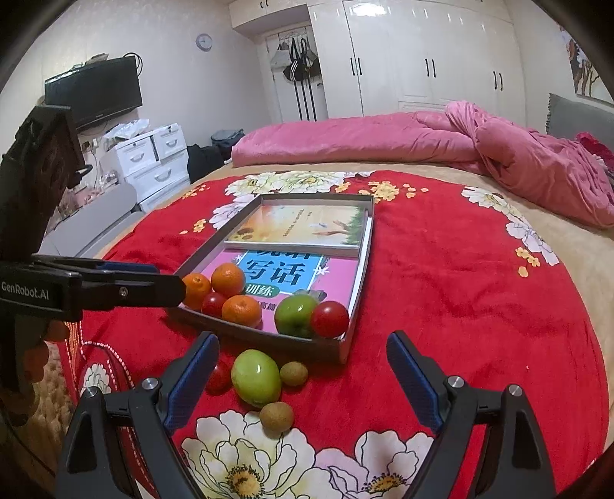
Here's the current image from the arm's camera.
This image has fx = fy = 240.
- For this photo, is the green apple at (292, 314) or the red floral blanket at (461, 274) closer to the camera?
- The green apple
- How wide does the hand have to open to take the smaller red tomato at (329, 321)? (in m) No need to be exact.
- 0.03 meters
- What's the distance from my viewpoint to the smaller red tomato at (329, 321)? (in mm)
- 165 millimeters
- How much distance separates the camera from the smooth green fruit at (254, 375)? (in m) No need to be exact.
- 0.17 meters
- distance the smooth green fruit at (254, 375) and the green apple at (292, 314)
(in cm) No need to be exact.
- 6 centimeters
